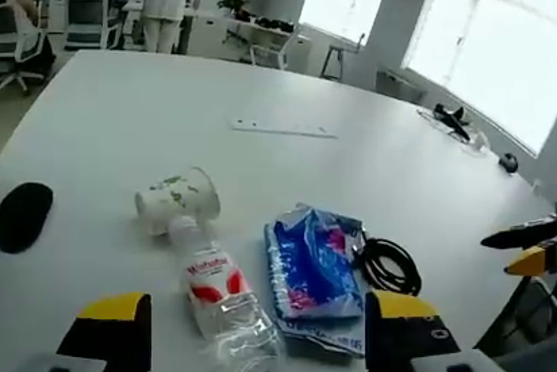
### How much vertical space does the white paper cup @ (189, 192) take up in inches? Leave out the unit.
2.5

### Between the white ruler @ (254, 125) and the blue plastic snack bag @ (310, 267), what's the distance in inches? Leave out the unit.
16.1

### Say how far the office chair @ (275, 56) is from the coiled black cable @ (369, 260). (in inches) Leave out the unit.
121.8

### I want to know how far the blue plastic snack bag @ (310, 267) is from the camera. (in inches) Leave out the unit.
11.6

